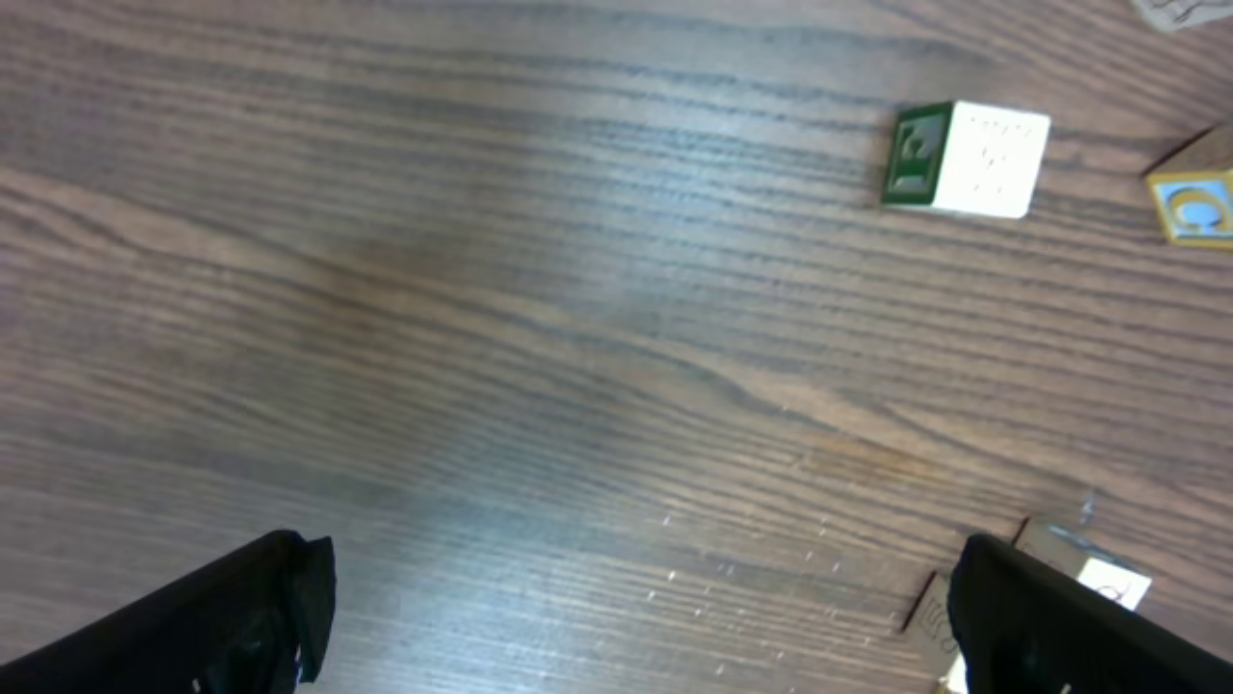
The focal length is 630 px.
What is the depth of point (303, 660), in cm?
9.2
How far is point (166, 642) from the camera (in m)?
0.066
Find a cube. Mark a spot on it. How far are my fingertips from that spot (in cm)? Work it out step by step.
Where the fingertips would meet: at (611, 570), depth: about 9.5 cm
Cube: at (1191, 180), depth: about 20.6 cm
Ahead = object depth - fingertip depth = 20.6 - 9.5 = 11.1 cm
Right of the fingertips: about 19.1 cm
Down from the fingertips: about -9.0 cm
Straight-line distance = sqrt(ahead^2 + right^2 + down^2) = sqrt(11.1^2 + 19.1^2 + (-9.0)^2) = 23.9 cm
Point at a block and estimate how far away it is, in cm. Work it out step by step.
Position in the image: (970, 145)
Edges: (957, 211), (975, 104)
Apparent size = sqrt((975 - 957)^2 + (211 - 104)^2) = 109 px
Physical size: about 3.0 cm
Depth = focal length * physical size / apparent size = 630 * 3.0 / 109 = 17.3 cm
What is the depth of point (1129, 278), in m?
0.229
